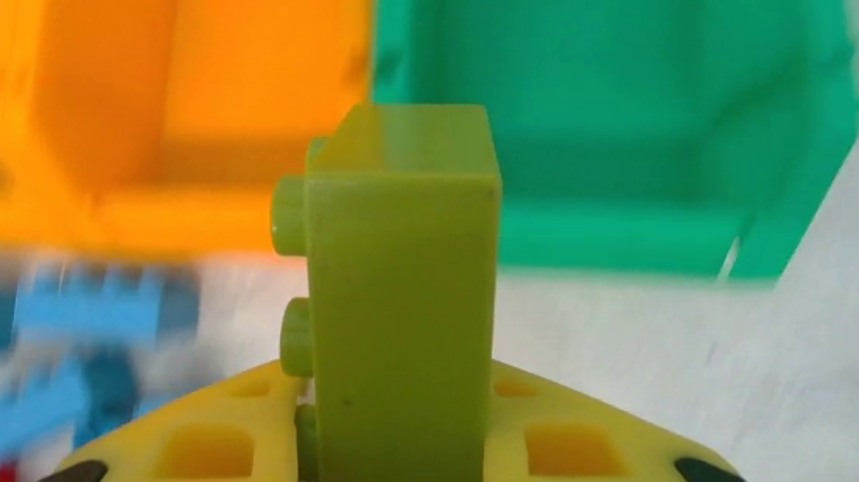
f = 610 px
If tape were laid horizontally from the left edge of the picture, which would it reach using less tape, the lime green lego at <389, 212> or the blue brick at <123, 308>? the blue brick
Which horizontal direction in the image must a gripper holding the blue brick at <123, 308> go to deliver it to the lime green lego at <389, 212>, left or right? right
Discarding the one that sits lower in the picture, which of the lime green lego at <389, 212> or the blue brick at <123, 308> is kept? the lime green lego
